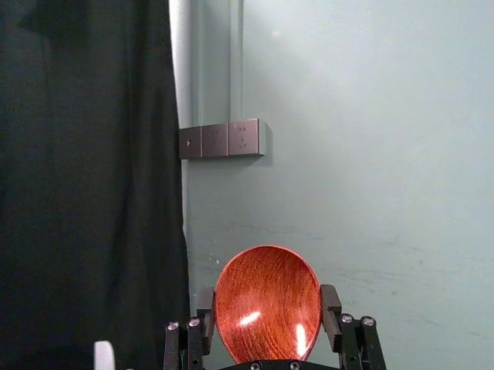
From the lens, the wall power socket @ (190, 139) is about 83 centimetres away.
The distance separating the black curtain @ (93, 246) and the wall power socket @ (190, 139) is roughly 37 centimetres.
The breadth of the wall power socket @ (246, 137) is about 9 centimetres.
